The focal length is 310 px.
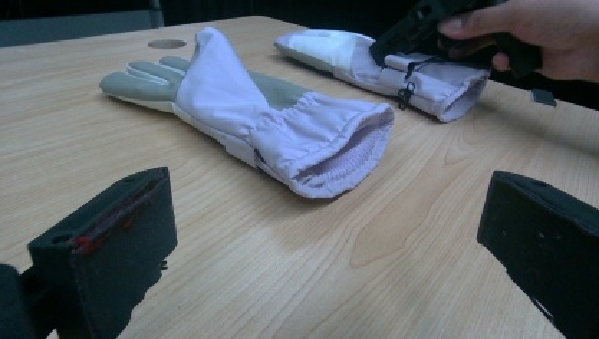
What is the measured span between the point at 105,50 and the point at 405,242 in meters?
0.416

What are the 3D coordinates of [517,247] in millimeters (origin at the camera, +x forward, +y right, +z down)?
(77, 54, 19)

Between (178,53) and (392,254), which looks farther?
(178,53)

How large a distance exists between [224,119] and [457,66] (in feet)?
0.769

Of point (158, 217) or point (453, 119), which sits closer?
point (158, 217)

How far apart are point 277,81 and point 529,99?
0.955ft

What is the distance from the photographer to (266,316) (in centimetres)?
13.2

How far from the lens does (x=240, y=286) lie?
142mm

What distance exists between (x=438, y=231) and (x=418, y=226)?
1.1cm

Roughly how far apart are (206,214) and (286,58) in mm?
300

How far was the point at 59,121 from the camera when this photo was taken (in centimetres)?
24.4

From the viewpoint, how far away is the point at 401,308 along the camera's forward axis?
14.0 centimetres

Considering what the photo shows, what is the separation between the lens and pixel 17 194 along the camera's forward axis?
0.579 ft

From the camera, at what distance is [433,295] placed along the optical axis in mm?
146

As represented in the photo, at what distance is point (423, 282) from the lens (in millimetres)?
152

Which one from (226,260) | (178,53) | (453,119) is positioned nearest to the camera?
(226,260)

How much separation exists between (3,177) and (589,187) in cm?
39.3

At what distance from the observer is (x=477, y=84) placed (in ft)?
0.988

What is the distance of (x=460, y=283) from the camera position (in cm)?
15.3

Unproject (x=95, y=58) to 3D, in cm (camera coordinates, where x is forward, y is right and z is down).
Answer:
(36.5, -24.2, -13.2)

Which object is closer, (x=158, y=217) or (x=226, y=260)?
(x=158, y=217)

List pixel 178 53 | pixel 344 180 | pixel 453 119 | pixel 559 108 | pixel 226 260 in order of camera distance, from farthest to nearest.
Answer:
pixel 178 53 > pixel 559 108 > pixel 453 119 > pixel 344 180 > pixel 226 260

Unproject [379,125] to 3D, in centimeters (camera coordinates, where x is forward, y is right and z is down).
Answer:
(21.8, 5.6, -3.1)
